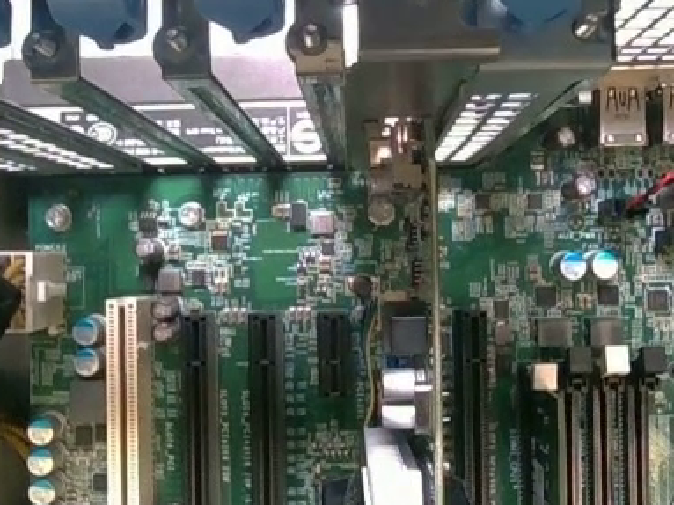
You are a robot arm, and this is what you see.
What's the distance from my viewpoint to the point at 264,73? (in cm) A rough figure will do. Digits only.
11
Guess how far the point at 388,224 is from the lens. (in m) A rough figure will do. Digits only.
0.21
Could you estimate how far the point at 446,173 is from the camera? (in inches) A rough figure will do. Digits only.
8
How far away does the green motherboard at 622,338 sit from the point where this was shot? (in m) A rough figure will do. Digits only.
0.21
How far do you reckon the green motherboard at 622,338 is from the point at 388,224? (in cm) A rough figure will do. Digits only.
8
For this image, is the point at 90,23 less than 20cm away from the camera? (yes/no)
Yes.
